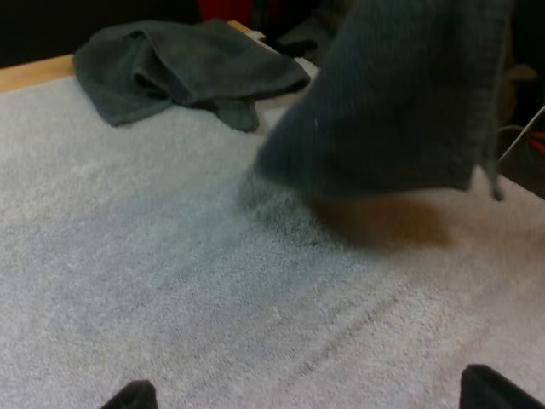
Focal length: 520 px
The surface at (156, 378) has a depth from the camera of 364 mm.
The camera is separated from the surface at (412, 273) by 484 mm.
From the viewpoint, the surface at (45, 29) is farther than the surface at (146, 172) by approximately 199 mm.
